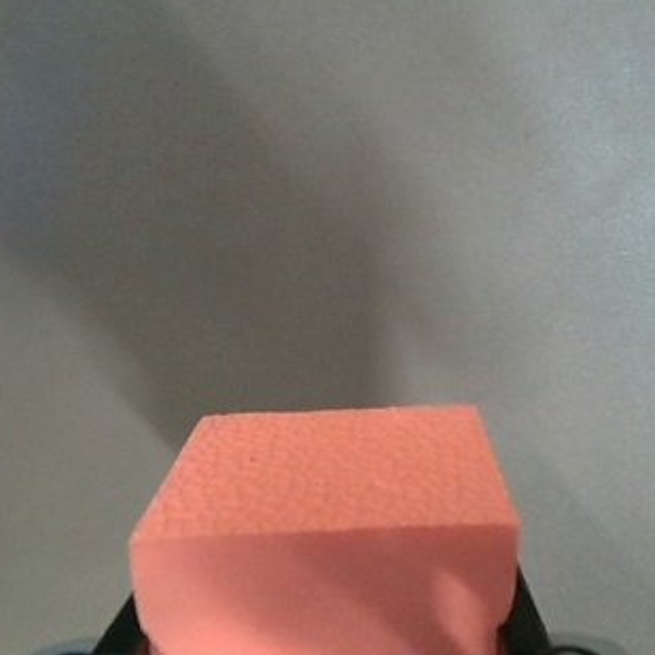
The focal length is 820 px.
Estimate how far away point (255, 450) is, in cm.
15.4
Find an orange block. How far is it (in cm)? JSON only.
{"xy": [327, 556], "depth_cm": 12.7}
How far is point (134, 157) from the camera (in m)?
0.228
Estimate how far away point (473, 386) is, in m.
0.235
